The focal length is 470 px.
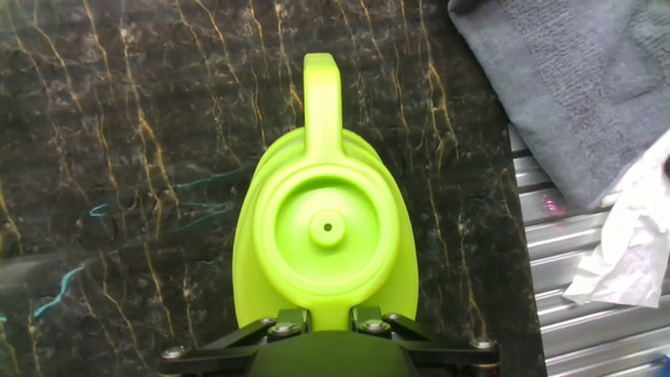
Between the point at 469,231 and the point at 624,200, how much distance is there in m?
0.184

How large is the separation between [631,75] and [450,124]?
20.2 cm

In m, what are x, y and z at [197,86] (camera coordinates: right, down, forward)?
(-0.137, -0.095, 0.462)

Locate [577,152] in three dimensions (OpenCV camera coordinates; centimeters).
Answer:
(25.5, -3.4, 50.6)

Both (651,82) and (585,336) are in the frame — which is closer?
(651,82)

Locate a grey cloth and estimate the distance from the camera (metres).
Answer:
(566, 85), 0.496 metres

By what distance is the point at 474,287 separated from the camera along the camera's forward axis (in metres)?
0.523

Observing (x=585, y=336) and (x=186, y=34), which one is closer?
(x=186, y=34)

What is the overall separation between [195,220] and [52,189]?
133mm

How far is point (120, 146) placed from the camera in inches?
17.91

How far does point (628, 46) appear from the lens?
1.656ft

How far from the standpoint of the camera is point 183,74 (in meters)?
0.459

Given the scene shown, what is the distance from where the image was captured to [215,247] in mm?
476

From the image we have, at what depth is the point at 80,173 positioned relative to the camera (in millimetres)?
451

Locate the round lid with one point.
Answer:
[327,226]

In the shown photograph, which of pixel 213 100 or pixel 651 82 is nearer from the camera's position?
pixel 213 100

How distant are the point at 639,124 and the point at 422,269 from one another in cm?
28.5

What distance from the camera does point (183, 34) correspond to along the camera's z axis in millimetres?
457

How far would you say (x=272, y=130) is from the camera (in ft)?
1.562
